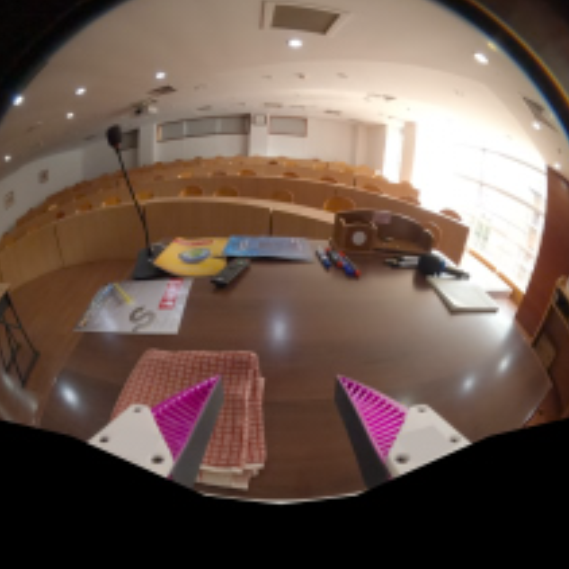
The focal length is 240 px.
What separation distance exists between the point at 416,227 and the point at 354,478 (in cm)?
93.5

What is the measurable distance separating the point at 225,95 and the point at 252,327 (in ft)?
15.545

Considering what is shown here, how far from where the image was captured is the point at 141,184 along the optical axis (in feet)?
10.889

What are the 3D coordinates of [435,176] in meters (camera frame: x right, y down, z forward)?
(3.630, -2.614, 4.341)

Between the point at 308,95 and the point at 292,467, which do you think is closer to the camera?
the point at 292,467

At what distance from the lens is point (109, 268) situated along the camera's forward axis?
2457 millimetres

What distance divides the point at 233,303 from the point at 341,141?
7.604 m

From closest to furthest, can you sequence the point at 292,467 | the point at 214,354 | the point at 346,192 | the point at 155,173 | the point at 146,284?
the point at 292,467
the point at 214,354
the point at 146,284
the point at 346,192
the point at 155,173

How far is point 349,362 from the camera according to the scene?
377 mm

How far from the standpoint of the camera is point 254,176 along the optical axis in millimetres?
3175

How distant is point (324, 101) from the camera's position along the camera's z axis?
369.3 centimetres

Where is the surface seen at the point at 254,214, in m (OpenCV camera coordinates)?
(-0.266, -0.637, 2.065)

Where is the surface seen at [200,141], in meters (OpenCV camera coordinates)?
(-2.519, -4.379, 5.893)

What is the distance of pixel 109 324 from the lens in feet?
1.306

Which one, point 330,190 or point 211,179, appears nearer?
point 330,190

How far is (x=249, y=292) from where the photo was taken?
0.546m

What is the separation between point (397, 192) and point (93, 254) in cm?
502.3

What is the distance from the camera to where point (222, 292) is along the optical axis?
1.766 feet

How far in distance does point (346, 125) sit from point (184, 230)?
648.2cm

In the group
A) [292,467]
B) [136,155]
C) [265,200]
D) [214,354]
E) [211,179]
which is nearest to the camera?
[292,467]

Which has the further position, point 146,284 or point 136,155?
point 136,155

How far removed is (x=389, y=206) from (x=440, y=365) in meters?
2.687

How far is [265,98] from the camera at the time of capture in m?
3.714
